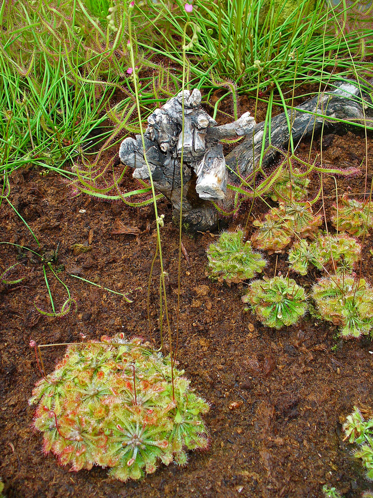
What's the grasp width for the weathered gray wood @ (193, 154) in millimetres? About 102mm
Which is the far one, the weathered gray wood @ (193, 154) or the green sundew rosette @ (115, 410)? The weathered gray wood
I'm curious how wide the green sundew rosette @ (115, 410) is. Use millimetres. About 113mm
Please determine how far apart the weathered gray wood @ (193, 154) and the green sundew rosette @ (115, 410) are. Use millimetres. About 187mm
